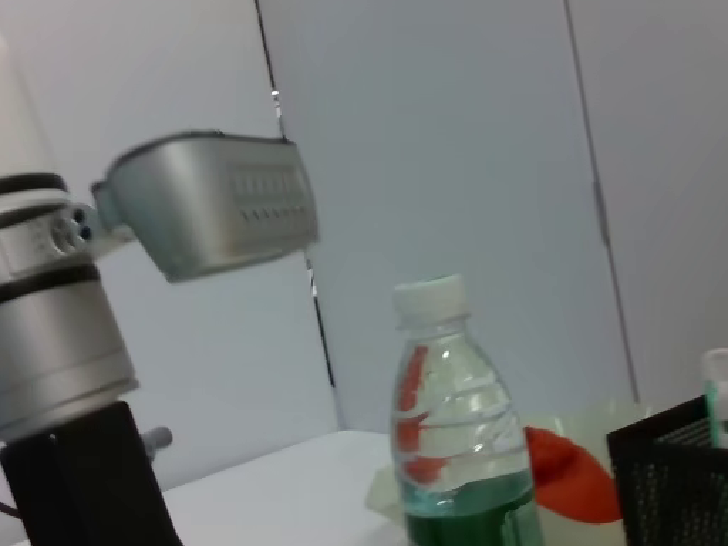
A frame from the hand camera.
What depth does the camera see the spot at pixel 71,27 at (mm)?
Roughly 823 millimetres from the viewpoint.

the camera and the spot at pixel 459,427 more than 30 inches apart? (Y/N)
N.

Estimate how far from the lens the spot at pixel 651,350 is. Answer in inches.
24 inches or so.

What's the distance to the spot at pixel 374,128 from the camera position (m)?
0.81 metres, roughly.

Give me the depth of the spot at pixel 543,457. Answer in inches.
Approximately 19 inches.

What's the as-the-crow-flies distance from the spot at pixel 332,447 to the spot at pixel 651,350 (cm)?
It comes to 37 centimetres.

